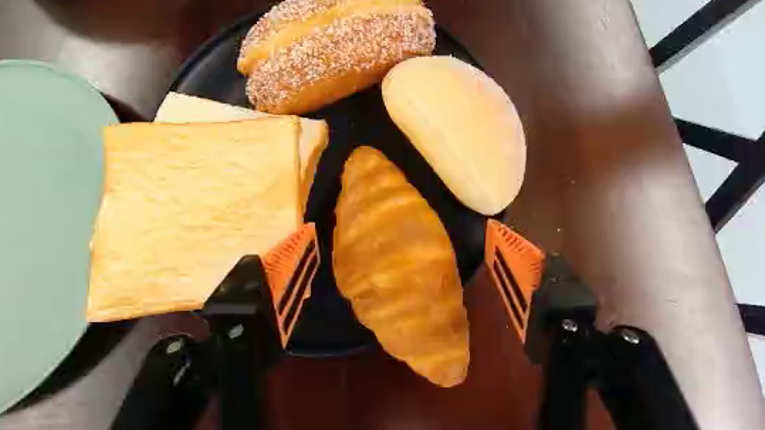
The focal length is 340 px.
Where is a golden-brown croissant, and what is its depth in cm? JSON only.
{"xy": [399, 268], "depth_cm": 17.2}
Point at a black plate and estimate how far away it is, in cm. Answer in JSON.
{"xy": [341, 339], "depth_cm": 20.5}
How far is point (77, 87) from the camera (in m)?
0.246
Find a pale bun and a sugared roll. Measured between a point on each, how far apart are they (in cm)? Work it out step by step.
Pale bun: at (459, 131), depth: about 19.5 cm
Sugared roll: at (338, 43), depth: about 20.7 cm
Offset across the image: about 9.1 cm
Depth offset = 20.7 - 19.5 = 1.2 cm
Distance = sqrt(offset across the image^2 + depth offset^2) = sqrt(9.1^2 + 1.2^2) = 9.2 cm
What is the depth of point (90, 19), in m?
0.285
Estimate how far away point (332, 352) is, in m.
0.196
